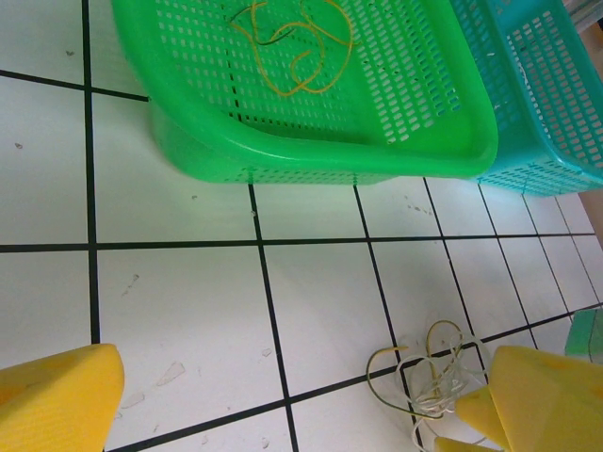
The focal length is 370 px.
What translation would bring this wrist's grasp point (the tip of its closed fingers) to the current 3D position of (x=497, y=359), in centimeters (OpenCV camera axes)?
(4.8, -0.2, -0.3)

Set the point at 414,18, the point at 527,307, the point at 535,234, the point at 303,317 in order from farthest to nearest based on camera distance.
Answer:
the point at 535,234 > the point at 527,307 > the point at 414,18 > the point at 303,317

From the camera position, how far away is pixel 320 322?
25.4 cm

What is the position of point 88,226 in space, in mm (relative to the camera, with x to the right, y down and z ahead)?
(-113, -1, 197)

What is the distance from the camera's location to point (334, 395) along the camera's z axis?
0.788 ft

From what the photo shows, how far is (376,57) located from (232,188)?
0.666ft

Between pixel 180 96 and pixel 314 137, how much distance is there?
0.586 ft

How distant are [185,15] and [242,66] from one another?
5.5 centimetres

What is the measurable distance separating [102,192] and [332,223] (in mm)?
160

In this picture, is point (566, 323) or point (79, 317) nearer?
point (79, 317)

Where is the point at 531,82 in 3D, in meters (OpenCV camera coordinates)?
(0.342, -0.215, 0.543)

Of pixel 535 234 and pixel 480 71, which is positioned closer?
pixel 480 71

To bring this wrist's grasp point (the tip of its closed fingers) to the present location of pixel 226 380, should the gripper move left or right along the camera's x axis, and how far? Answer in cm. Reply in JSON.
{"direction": "left", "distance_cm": 4.2}

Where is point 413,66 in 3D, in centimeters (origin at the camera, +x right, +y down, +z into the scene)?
(9.8, -14.0, 32.1)

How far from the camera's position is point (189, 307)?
0.21 m

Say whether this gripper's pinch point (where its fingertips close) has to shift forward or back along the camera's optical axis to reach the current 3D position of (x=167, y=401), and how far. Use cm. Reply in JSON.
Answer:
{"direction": "forward", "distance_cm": 9.5}

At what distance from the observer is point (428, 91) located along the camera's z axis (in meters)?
0.31

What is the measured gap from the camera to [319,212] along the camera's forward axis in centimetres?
28.8

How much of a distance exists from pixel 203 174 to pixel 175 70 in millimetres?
84

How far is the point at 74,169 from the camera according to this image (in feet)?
0.67

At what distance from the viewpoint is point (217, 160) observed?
0.20m

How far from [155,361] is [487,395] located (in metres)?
0.20

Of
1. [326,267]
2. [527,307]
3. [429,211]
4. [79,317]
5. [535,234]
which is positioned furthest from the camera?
[535,234]

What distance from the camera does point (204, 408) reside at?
0.20 m

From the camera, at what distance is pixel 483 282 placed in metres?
0.37

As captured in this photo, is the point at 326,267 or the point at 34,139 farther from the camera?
the point at 326,267

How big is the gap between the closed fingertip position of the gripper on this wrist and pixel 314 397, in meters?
0.16
